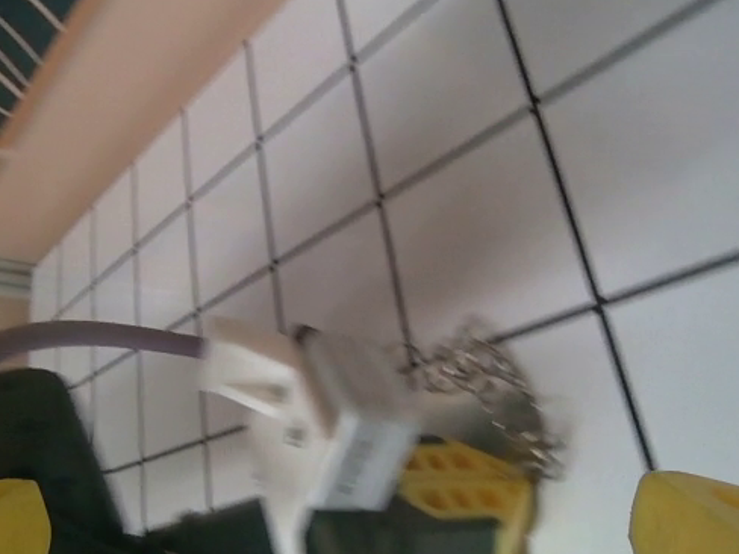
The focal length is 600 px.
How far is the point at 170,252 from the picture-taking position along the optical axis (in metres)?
0.512

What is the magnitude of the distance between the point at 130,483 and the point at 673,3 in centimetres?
50.1

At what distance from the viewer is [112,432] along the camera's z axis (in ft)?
1.755

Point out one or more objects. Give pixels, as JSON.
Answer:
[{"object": "cable", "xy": [67, 333]}]

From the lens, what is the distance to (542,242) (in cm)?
27.3

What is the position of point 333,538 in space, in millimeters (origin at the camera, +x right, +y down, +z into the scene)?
(-12, 86, 194)

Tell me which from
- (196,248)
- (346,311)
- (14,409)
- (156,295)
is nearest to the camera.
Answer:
(14,409)

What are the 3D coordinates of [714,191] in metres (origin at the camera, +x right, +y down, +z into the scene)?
(0.126, -0.031, 0.229)

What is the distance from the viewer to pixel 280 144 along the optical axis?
42.3 cm

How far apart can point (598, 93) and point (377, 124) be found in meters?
0.132

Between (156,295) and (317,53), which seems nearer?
(317,53)

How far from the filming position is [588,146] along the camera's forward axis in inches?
10.46

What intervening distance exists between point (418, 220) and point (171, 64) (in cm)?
32.1

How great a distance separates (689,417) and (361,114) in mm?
243

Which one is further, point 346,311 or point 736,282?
point 346,311

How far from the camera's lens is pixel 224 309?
439 mm

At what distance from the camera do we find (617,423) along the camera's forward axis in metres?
0.239

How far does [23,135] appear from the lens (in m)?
0.569
